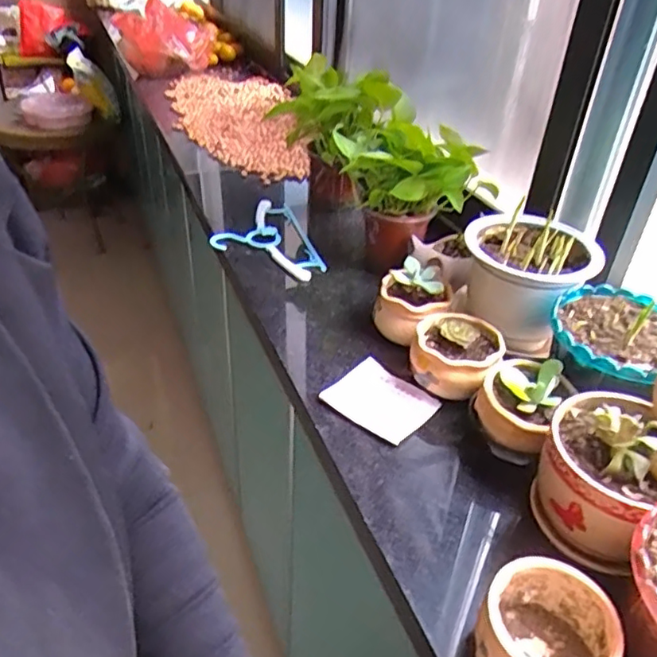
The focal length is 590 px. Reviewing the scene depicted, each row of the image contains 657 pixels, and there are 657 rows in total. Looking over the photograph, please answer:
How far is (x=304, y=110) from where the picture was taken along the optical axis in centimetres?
90.5

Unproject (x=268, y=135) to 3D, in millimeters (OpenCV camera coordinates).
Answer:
(-126, -405, 1240)

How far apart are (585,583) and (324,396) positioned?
1.021ft

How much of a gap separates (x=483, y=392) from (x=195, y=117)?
98.0cm

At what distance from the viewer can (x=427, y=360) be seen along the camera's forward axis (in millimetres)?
635

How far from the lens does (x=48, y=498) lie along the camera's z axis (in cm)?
21.1

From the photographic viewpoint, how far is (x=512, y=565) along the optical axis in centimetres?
43.5

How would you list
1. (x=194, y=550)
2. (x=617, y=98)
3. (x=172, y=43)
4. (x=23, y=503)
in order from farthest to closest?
(x=172, y=43), (x=617, y=98), (x=194, y=550), (x=23, y=503)

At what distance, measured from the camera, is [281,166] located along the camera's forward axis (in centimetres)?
113.3

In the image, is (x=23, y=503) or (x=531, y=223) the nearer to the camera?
(x=23, y=503)

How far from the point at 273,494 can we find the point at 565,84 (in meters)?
1.034

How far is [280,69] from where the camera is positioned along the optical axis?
1.527 metres

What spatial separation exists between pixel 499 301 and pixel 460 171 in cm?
18.9

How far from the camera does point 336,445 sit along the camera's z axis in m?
0.595

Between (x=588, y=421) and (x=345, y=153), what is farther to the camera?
(x=345, y=153)

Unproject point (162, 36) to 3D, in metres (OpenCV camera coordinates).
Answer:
(-0.408, -0.717, 1.454)

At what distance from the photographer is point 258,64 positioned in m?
1.617

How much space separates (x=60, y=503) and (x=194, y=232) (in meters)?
1.194

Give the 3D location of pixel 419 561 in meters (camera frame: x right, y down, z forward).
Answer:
(0.077, 0.198, 0.503)

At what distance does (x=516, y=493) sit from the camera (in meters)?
0.549

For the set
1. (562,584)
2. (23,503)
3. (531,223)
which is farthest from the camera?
(531,223)

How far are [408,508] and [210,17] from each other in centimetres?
183.4

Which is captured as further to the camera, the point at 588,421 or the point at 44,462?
the point at 588,421
